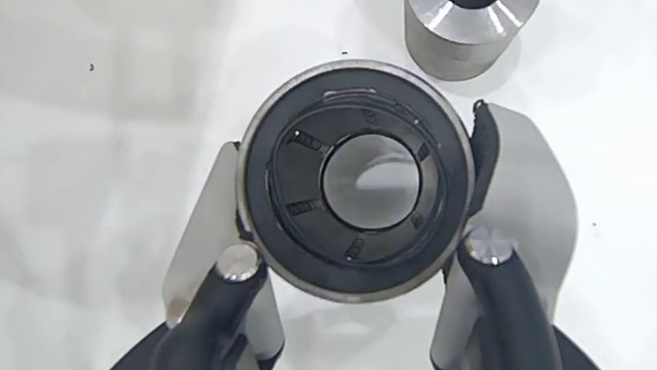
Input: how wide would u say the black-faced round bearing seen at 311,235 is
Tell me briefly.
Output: Around 5.0 cm, I'd say.
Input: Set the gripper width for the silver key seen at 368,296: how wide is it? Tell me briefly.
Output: This image doesn't seem to have a silver key in it.
